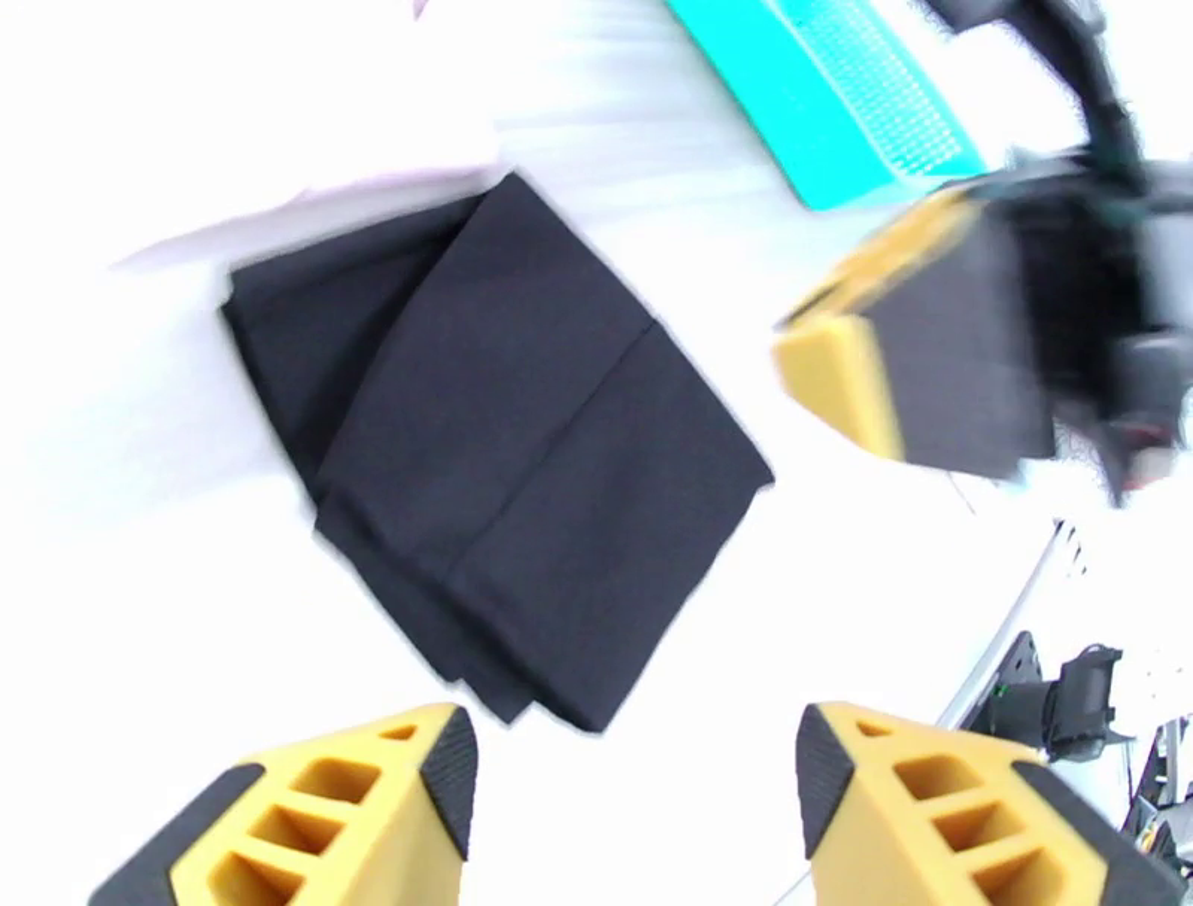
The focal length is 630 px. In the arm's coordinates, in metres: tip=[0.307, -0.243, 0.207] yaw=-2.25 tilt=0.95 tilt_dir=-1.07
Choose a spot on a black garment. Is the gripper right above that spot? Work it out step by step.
Black garment: at (512, 450)
Going straight down, the gripper lands at: (414, 689)
Offset right in the image ~ 0.039 m
Offset up in the image ~ 0.119 m
Image right, in the arm's axes = (cos(yaw), sin(yaw)) = (cos(-2.25), sin(-2.25)) = (-0.628, -0.778)
Image up, in the arm's axes = (-sin(yaw), cos(yaw)) = (0.778, -0.628)
Move = offset right * image right + offset up * image up = 0.039 * (-0.628, -0.778) + 0.119 * (0.778, -0.628) = (0.068, -0.105) m
Target = tip + move = (0.307, -0.243) + (0.068, -0.105) = (0.375, -0.348) m
Length of the move = sqrt(0.068**2 + (-0.105)**2) = 0.125 m
Lined up (within 0.02 m)? 0.125 >= 0.02, so no
